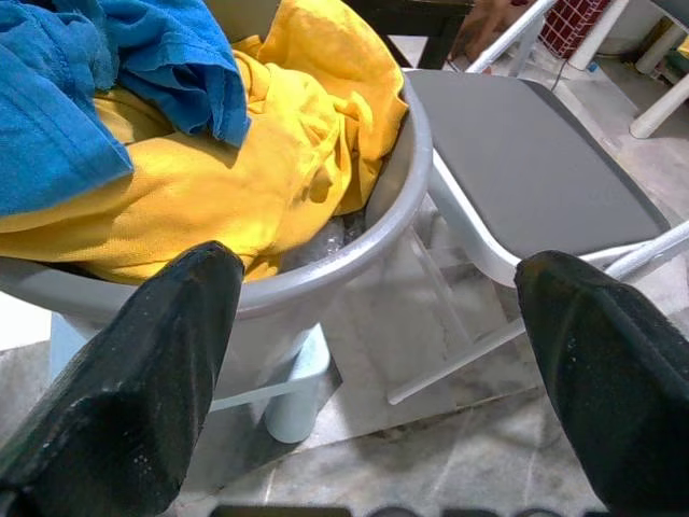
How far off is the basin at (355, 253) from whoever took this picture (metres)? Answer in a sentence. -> Seen from the camera, the basin at (355, 253) lies at a depth of 0.239 m.
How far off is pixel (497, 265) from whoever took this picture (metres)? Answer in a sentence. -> Seen from the camera, pixel (497, 265) lies at a depth of 0.522 m.
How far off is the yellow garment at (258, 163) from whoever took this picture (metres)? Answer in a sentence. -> Seen from the camera, the yellow garment at (258, 163) lies at a depth of 0.268 m.
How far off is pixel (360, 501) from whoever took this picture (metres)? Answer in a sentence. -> Seen from the camera, pixel (360, 501) lies at a depth of 0.749 m.
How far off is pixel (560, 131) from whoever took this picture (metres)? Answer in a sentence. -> Seen from the camera, pixel (560, 131) lies at a depth of 0.740 m.
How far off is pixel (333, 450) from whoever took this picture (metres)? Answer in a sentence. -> Seen from the camera, pixel (333, 450) lies at a depth of 0.789 m.
